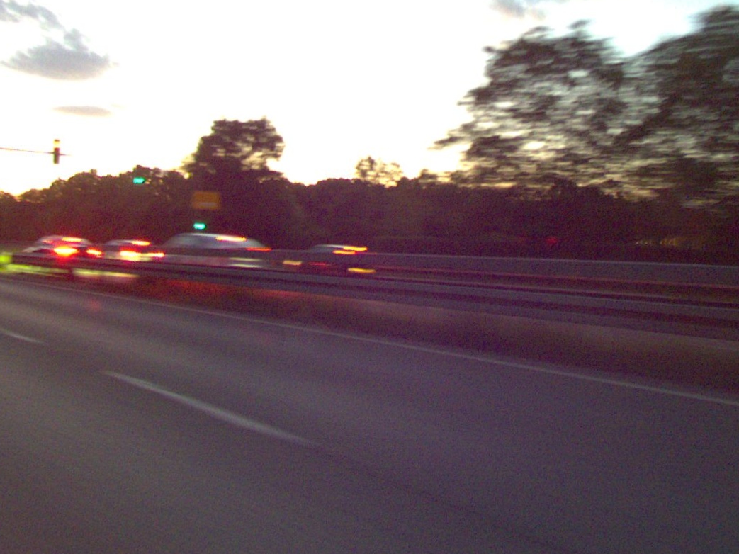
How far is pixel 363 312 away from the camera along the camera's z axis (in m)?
12.1

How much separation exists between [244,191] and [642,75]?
28.5m

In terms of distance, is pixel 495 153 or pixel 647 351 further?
pixel 495 153

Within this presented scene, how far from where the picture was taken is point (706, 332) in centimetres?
727

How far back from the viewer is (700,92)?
2697cm

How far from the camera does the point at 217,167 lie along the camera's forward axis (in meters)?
50.8

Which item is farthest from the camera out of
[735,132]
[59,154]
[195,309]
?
[59,154]

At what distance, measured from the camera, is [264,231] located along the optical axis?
5920 cm

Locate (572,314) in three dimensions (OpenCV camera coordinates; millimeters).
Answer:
(2380, 421, 8384)

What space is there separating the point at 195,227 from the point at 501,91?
32.6 m

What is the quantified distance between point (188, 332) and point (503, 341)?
182 inches

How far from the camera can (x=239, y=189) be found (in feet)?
167

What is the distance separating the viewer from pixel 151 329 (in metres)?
10.9

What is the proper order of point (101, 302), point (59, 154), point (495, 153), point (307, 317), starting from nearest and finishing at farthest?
point (307, 317) < point (101, 302) < point (495, 153) < point (59, 154)

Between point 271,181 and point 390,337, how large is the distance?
43.5m

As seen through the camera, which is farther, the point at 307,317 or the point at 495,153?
the point at 495,153

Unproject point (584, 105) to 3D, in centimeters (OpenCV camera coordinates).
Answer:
(1041, -811, 3396)

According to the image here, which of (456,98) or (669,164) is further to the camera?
(456,98)

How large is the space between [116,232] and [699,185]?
189 feet

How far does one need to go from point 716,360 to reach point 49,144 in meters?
36.1

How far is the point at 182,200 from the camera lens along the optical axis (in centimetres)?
5999

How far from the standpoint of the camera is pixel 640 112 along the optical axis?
36.1 metres

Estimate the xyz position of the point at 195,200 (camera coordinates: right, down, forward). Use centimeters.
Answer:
(-1220, -526, 4920)
